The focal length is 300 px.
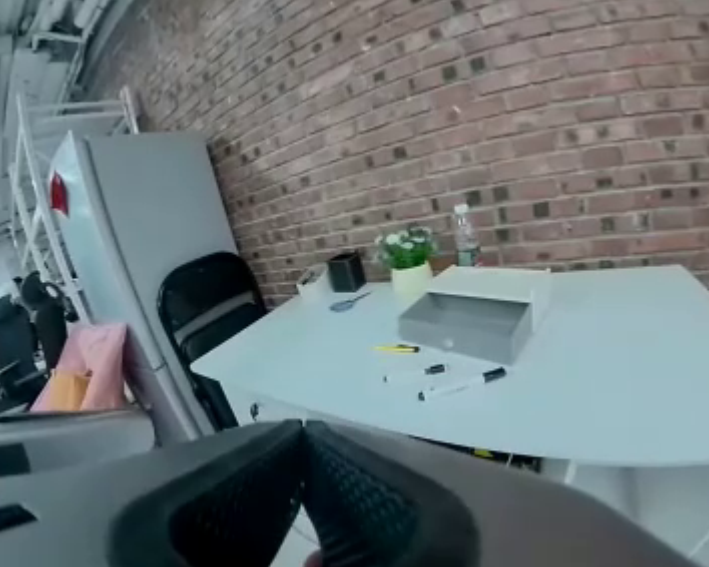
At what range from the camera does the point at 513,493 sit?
0.058m

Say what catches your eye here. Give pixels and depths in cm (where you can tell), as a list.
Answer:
- markers (465,383): 47.2 cm
- box (473,321)
- bottle (463,235): 76.8 cm

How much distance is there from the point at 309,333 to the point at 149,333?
0.578 meters

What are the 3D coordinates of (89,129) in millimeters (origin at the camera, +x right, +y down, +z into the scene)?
(-1463, -879, 1189)

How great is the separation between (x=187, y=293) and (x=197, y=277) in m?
0.073

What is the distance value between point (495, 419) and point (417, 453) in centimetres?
38.5

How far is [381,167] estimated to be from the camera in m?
0.919

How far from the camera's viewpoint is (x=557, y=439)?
325 mm

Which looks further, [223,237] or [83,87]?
[83,87]

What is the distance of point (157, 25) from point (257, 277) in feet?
4.761

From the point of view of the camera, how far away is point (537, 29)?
1.907ft

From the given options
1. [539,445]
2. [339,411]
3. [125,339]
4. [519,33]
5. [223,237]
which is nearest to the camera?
[539,445]

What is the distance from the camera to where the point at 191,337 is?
0.977 metres

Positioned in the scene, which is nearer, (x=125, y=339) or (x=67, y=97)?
(x=125, y=339)

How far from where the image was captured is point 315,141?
0.981 meters

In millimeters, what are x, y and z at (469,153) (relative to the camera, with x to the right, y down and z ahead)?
(327, -357, 793)

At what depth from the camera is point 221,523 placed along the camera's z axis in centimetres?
5.7

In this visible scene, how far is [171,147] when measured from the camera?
97.2 cm
